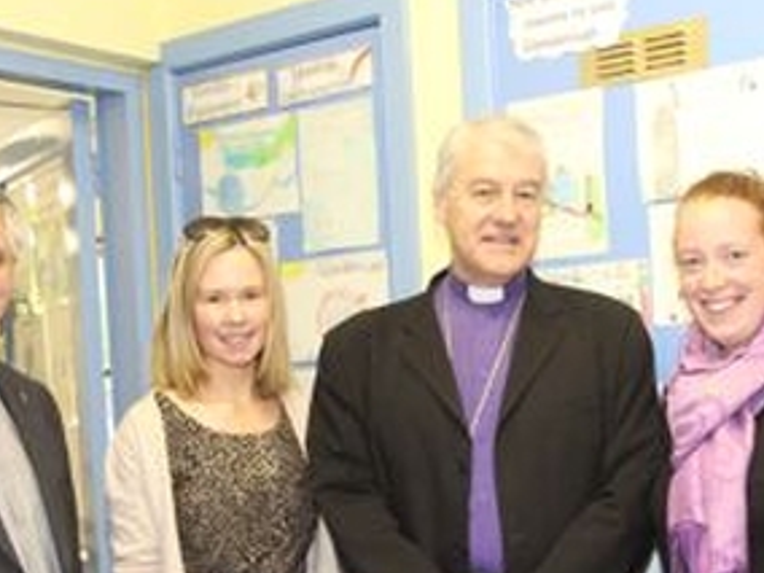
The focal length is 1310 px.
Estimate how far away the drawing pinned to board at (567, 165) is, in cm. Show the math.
Edge pixels: (554, 94), (581, 257)
True size ~ 29.7 cm
Size in pixels = sqrt((581 - 554)**2 + (257 - 94)**2) = 165 px
Distance from the camera = focal length * true size / size in pixels = 1310 * 29.7 / 165 = 235.8 cm
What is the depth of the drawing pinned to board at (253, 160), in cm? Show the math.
Edge pixels: (264, 115), (264, 220)
True size ~ 22.4 cm
Size in pixels = 220 - 115 = 105 px
Distance from the camera = focal length * true size / size in pixels = 1310 * 22.4 / 105 = 279.5 cm
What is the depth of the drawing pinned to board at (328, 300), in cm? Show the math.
Edge pixels: (310, 257), (309, 363)
True size ~ 22.0 cm
Size in pixels = sqrt((310 - 309)**2 + (363 - 257)**2) = 106 px
Distance from the camera = focal length * true size / size in pixels = 1310 * 22.0 / 106 = 271.9 cm
